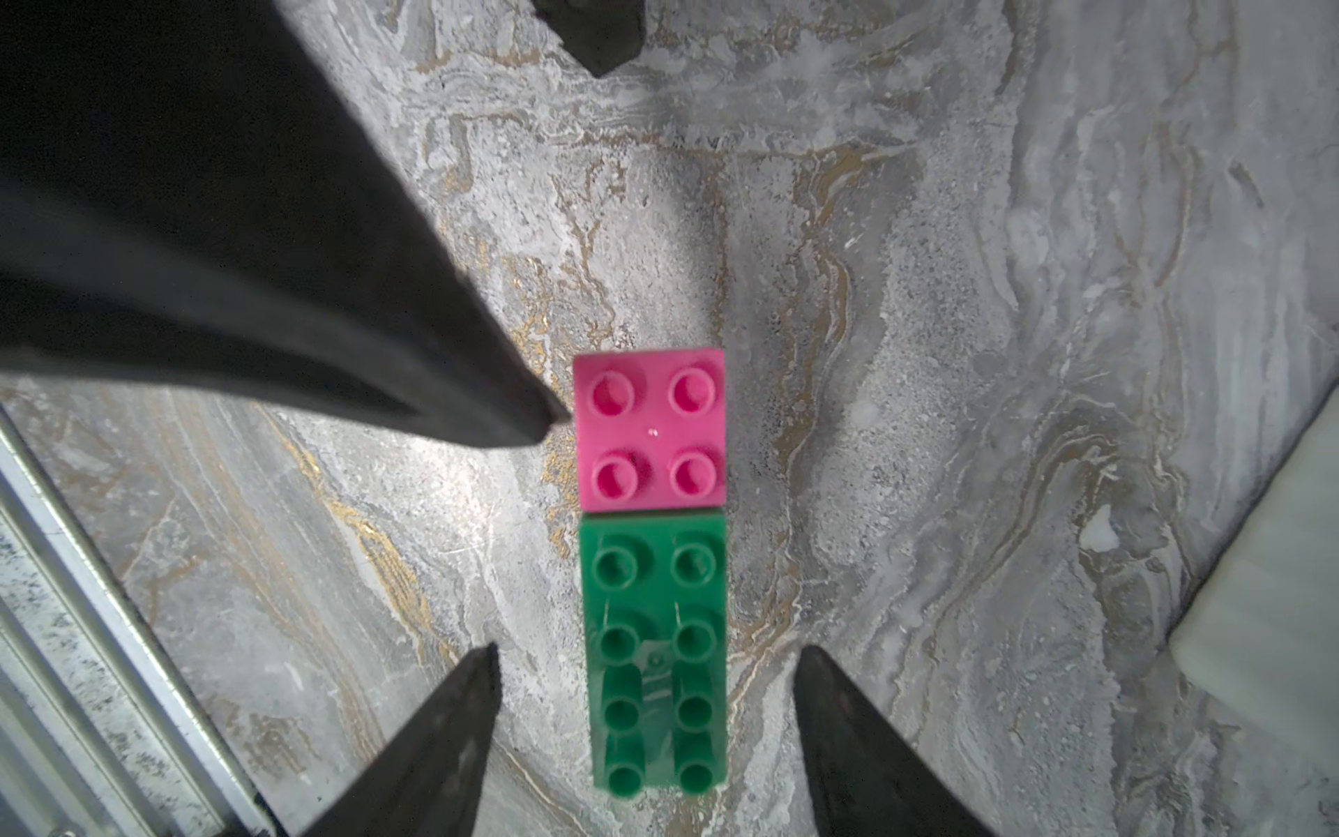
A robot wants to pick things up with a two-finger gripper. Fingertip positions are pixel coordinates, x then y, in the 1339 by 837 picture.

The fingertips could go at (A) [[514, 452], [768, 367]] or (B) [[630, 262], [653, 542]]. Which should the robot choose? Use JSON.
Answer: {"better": "A", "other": "finger_hits_object"}

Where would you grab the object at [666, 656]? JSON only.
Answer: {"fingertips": [[545, 534], [740, 522]]}

